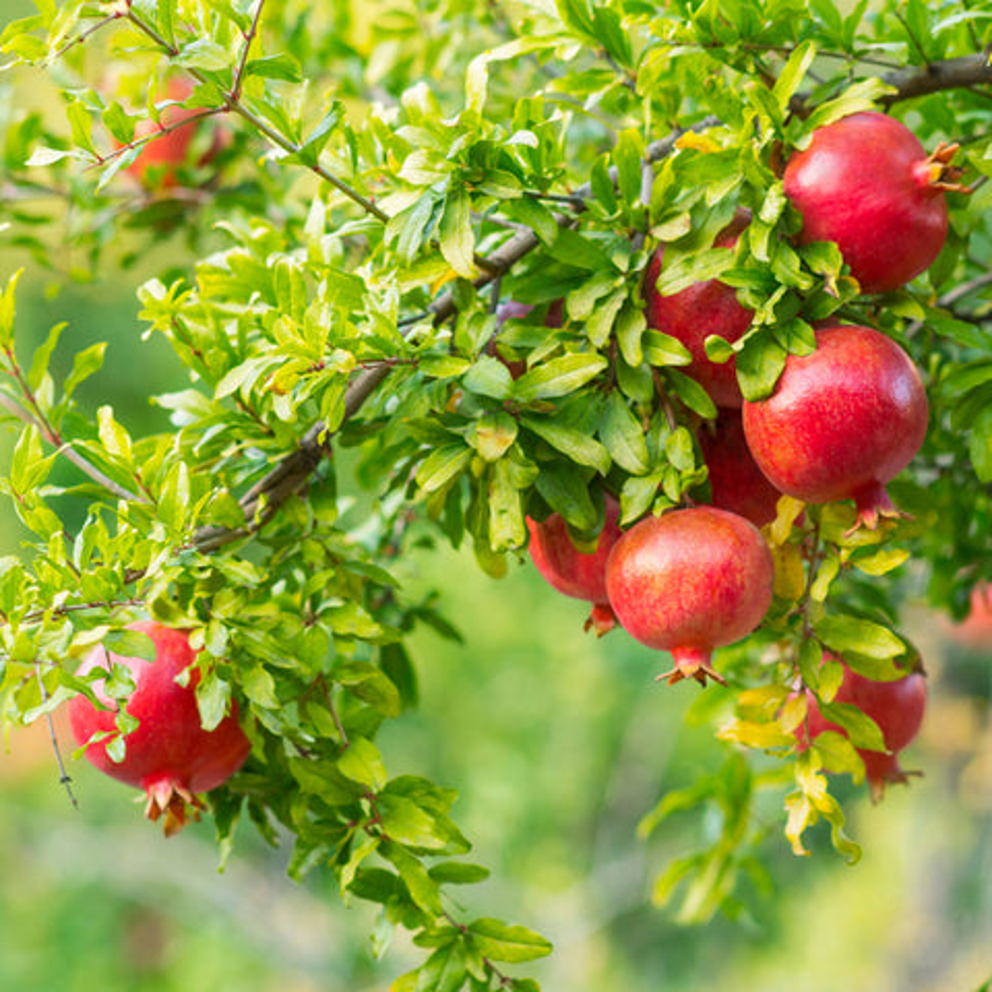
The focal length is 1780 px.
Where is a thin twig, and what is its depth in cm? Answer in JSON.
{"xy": [267, 129], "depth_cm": 85.9}
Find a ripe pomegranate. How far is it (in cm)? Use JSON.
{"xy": [160, 728], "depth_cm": 90.1}
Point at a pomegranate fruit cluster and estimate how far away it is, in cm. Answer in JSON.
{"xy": [784, 428], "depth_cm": 81.5}
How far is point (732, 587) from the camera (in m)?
0.822
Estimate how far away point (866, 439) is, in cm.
81.0
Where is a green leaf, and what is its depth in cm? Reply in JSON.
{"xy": [559, 377], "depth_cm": 84.3}
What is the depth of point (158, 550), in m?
0.847
